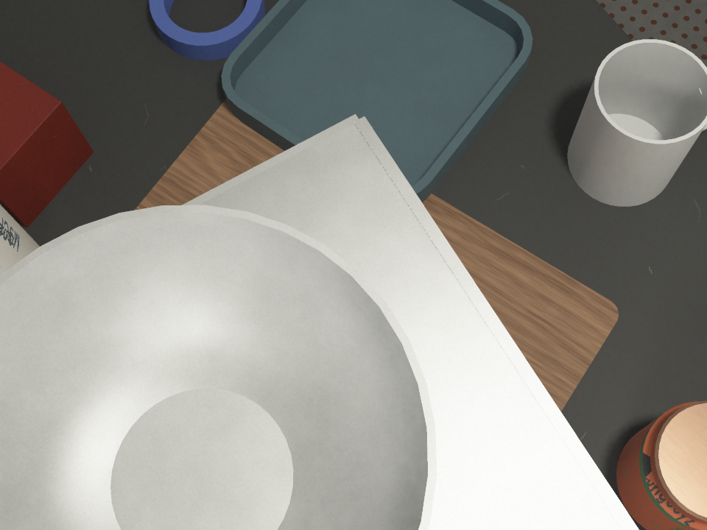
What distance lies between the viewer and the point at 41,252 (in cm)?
34.9

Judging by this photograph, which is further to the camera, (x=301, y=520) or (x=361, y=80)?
(x=361, y=80)

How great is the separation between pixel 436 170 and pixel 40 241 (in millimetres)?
339

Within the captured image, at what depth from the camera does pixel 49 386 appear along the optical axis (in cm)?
37.9

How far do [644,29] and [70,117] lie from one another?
1460 mm

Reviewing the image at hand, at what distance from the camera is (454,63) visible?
0.841m

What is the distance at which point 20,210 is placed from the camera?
779mm

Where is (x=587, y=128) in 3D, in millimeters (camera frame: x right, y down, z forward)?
(182, -106, 735)

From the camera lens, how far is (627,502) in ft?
2.263

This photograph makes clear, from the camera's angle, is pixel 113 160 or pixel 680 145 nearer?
pixel 680 145

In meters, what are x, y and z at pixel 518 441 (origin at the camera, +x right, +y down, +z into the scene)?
(0.068, 0.073, 0.389)

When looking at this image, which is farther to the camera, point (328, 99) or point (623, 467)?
point (328, 99)

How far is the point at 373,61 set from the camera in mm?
845

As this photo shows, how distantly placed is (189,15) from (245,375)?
0.562 m

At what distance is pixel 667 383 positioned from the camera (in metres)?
0.738

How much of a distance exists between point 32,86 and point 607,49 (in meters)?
0.494

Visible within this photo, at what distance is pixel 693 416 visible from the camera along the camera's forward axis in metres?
0.626
